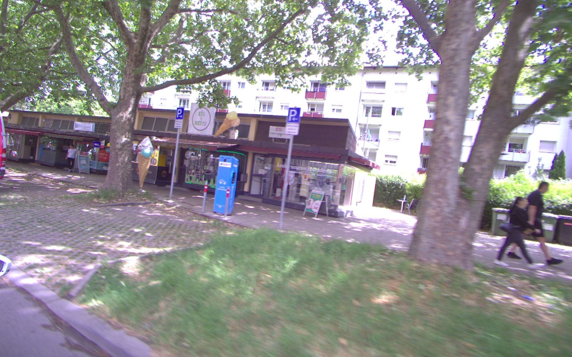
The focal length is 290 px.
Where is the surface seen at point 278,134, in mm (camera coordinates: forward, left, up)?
(12756, 402, 2153)

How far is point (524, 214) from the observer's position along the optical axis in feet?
20.5

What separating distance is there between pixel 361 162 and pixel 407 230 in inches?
134

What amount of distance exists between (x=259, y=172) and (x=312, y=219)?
5355 millimetres

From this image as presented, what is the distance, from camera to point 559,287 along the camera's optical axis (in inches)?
183

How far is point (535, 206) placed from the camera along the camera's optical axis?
696 cm

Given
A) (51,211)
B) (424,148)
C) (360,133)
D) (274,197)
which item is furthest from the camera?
(360,133)

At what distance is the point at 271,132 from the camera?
12.9 m

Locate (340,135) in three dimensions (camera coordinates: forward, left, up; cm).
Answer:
(1286, -232, 215)

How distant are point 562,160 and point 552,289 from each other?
102 feet

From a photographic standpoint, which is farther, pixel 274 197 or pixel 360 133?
pixel 360 133

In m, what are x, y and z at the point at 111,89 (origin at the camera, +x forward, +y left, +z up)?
(25.08, 15.02, 8.01)

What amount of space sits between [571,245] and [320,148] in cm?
1002

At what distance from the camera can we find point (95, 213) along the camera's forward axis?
7.67 meters

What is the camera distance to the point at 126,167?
1026cm

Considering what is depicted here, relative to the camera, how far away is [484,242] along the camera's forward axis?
9113 mm

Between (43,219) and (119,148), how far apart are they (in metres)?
4.16

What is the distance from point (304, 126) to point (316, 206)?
4233 mm

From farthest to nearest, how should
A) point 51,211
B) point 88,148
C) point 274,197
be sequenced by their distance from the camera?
1. point 88,148
2. point 274,197
3. point 51,211

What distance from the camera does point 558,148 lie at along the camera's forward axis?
94.4 feet

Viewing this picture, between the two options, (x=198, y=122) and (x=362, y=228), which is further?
(x=198, y=122)

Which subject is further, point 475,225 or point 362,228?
point 362,228

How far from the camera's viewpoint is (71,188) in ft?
40.2
